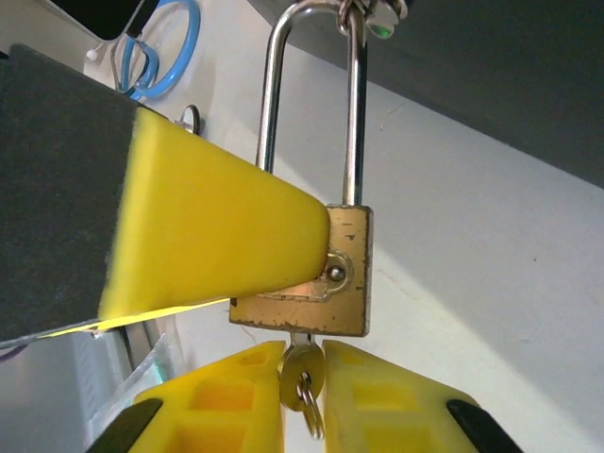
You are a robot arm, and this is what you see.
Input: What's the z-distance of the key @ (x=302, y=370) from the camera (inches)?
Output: Close to 3.1in.
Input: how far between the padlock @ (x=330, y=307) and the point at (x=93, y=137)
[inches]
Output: About 2.1in.
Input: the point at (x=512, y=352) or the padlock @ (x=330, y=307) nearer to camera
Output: Looks like the padlock @ (x=330, y=307).
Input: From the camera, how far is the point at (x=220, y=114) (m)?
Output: Maybe 0.271m.
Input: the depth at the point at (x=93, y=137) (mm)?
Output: Somewhere near 61mm.
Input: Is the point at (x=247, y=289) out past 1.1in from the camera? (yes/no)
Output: yes
